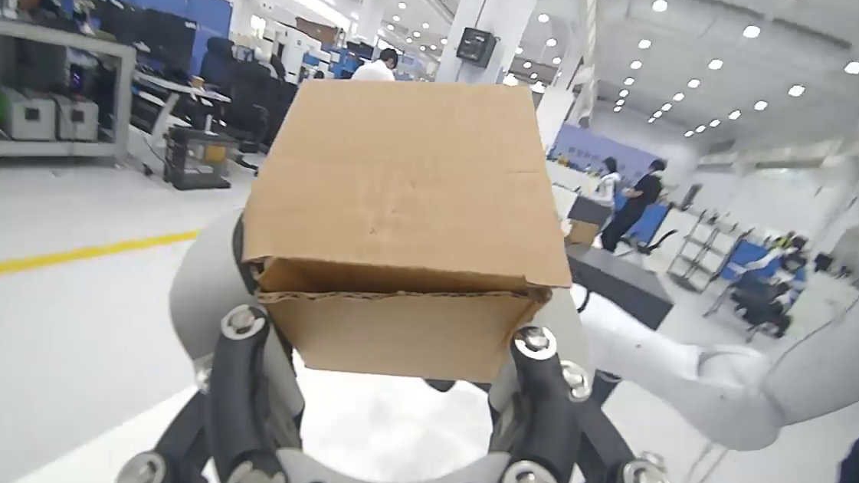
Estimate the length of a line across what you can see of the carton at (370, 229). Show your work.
Real size ≈ 7.8 cm
Endpoints: (242, 227), (563, 234)
Apparent size = √((563 - 242)² + (234 - 227)²) = 321 px
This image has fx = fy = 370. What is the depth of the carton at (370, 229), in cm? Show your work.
Distance from the camera = focal length · real size / apparent size = 370 · 7.8 / 321 = 9.0 cm
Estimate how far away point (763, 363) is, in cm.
41.7
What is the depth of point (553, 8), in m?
6.822
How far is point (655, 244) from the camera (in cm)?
595.8
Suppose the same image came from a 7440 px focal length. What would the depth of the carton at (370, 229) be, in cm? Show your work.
Distance from the camera = focal length · real size / apparent size = 7440 · 7.8 / 321 = 180.8 cm
